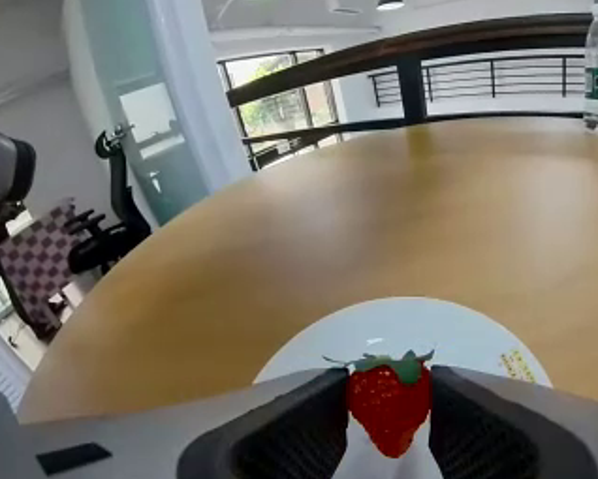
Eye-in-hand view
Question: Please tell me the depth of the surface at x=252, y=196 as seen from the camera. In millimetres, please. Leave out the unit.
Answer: 509

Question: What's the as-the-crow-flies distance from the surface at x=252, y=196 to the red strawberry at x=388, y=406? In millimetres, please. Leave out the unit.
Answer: 448

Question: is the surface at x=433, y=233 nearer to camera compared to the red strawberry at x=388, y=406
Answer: No.

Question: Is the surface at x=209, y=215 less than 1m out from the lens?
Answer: Yes.

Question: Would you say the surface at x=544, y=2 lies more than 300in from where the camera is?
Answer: No.

